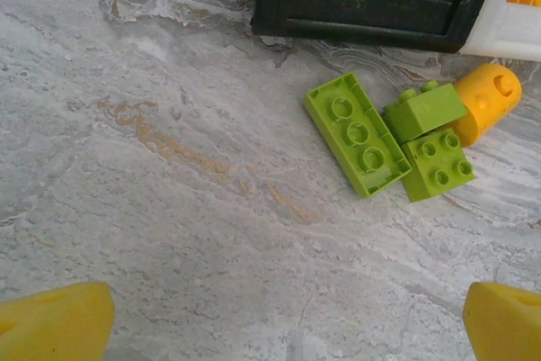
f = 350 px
the orange-yellow cylinder at (491, 90) left/right from fingers	11 cm right
TCP correction for the black container at (297, 4)	0 cm right, 7 cm up
the orange-yellow cylinder at (491, 90) forward offset from fingertips along the approach axis	13 cm
axial distance tip to the black container at (297, 4)	12 cm
